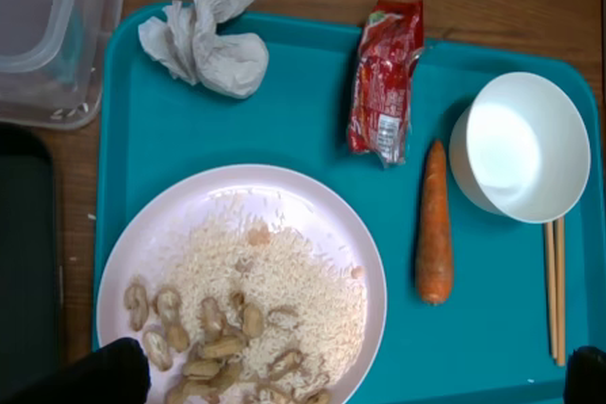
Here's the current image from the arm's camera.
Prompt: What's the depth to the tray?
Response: I'd say 35.9 centimetres.

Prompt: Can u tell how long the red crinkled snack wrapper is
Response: 11.6 centimetres, roughly.

